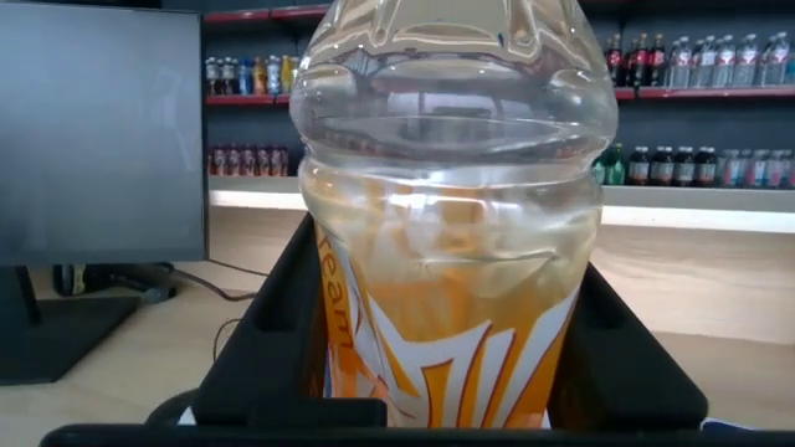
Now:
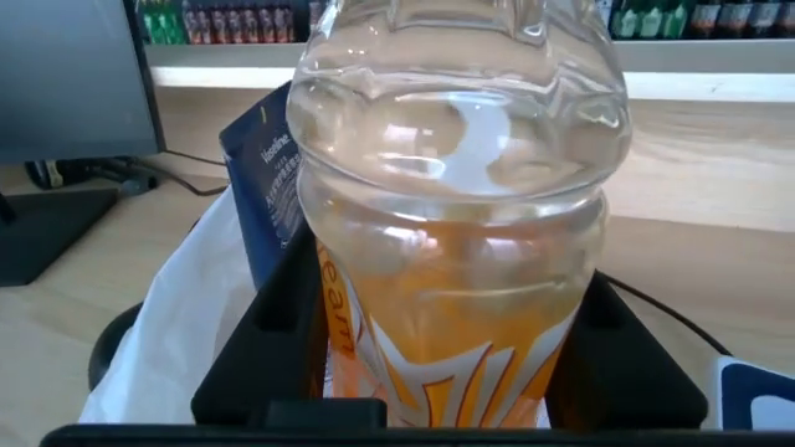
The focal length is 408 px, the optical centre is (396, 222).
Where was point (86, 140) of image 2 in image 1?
[142, 248]
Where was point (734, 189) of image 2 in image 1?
[689, 301]
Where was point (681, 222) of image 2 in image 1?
[652, 331]
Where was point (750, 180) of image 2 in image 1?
[699, 294]
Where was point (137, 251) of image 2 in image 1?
[160, 353]
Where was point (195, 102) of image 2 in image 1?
[232, 221]
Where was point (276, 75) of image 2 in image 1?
hidden
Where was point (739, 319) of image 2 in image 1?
[716, 412]
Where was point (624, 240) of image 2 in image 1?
hidden
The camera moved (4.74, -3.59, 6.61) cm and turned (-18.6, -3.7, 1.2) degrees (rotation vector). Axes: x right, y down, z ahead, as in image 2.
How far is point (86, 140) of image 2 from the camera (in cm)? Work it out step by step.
In image 1: (142, 248)
Lens distortion: small
With the camera's turn undone = (142, 248) rotated by (18.6, 3.7, -1.2) degrees = (170, 120)
Shift in x = 170 - 86 = 84 px
Pixels from centre = 170 - 396 = -226 px
Depth = (focal length × move right - pixels from centre × move ahead) / shift = (408 × 4.74 - (-226) × 6.61) / 84 = (1933.92 - (-1493.86)) / 84 = 3427.78 / 84 = 40.8 cm
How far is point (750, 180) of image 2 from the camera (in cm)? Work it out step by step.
In image 1: (699, 294)
Lens distortion: small
With the camera's turn undone = (699, 294) rotated by (18.6, 3.7, -1.2) degrees = (742, 154)
Shift in y = 154 - 180 = -26 px
Pixels from centre = 154 - 222 = -68 px
Depth = (focal length × move down - pixels from centre × move ahead) / shift = (408 × (-3.59) - (-68) × 6.61) / (-26) = (-1464.72 - (-449.48)) / (-26) = -1015.24 / (-26) = 39.0 cm
